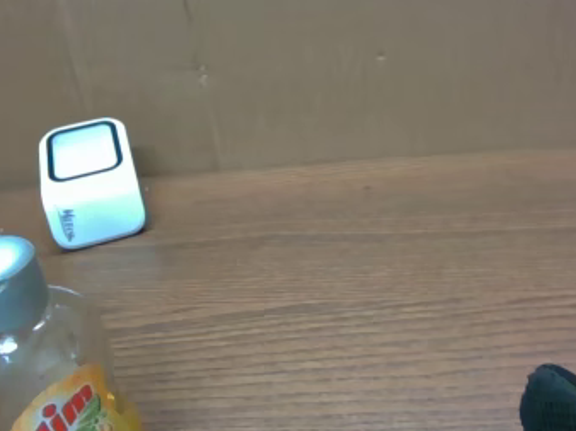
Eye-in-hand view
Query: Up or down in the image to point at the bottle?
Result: Down
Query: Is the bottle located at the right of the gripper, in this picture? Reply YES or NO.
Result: NO
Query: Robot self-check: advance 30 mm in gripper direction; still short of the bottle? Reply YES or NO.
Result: YES
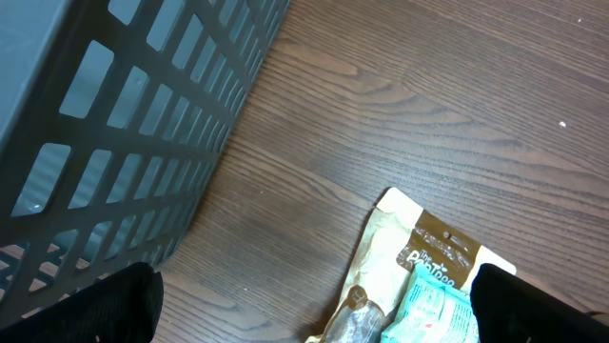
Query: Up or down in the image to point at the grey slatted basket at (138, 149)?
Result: Up
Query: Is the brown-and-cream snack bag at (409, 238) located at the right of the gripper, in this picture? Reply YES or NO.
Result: YES
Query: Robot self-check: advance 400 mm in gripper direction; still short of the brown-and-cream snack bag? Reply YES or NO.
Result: NO
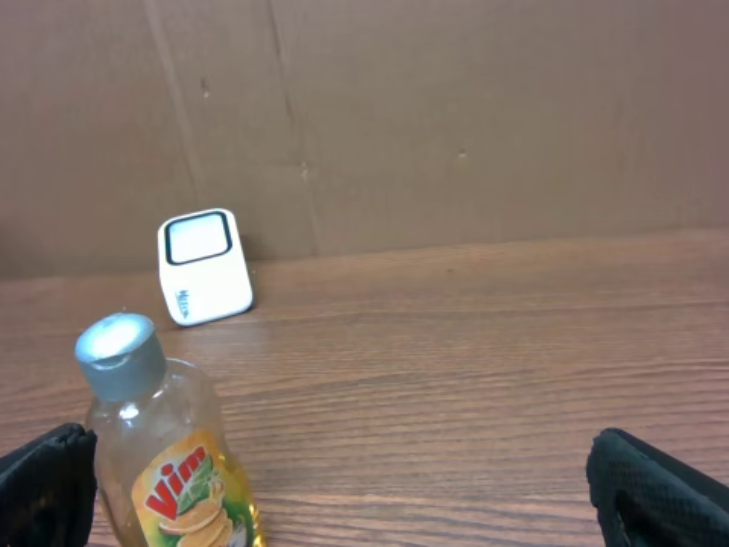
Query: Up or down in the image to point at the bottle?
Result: Down
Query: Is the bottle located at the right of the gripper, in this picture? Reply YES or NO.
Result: NO
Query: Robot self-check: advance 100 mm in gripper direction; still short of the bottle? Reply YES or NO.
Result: NO
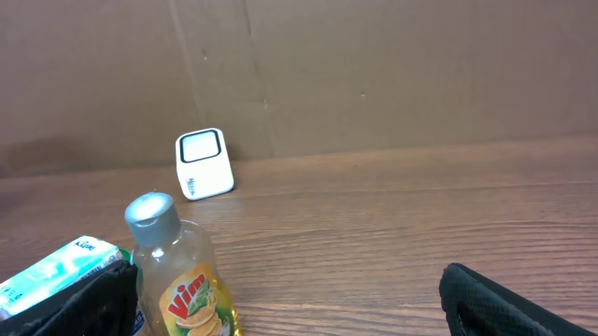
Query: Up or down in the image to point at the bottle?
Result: Down
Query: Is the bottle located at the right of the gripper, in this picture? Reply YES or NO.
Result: NO
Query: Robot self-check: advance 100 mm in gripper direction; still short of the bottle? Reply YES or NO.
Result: NO
